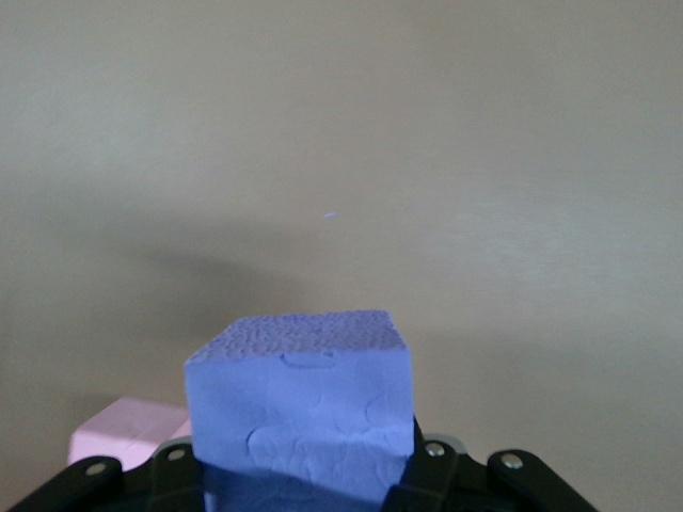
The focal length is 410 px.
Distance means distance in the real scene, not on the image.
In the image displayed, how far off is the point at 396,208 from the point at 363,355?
231 mm

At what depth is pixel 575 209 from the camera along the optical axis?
0.319m

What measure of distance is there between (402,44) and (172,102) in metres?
0.187

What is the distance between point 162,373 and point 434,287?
233mm

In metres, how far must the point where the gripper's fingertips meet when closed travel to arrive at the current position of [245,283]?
0.185

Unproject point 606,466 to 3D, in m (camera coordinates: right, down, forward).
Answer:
(0.210, 0.168, 0.328)

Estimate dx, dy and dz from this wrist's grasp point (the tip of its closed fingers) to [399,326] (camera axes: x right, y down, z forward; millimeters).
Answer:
(55, -5, 165)

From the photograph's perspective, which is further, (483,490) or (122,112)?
(122,112)

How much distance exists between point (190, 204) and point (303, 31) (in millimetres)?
162

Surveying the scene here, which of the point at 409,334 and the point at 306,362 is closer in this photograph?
the point at 306,362

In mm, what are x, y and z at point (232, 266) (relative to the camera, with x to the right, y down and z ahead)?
(-90, 7, 331)

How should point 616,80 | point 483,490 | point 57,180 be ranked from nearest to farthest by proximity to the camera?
1. point 483,490
2. point 616,80
3. point 57,180

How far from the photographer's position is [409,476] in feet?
0.323

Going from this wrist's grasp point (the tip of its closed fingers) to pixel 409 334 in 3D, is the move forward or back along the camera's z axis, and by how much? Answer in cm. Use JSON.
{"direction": "forward", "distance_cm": 16.5}

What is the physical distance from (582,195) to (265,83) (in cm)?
26.2

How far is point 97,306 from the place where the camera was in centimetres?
33.7

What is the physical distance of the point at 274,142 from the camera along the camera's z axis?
0.326 m

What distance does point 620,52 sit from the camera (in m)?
0.311

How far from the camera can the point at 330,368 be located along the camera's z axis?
10.5 cm

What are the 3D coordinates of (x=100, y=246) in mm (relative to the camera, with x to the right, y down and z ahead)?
(-199, -9, 335)

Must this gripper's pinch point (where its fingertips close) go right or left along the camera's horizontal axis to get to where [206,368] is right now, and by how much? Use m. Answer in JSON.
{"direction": "left", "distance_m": 0.024}

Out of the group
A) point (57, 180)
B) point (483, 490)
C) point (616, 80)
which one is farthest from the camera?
point (57, 180)

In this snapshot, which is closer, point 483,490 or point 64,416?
point 483,490

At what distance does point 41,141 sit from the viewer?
0.333 meters

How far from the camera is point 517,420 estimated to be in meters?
0.329

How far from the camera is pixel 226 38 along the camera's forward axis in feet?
1.059

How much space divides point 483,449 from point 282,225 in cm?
24.2
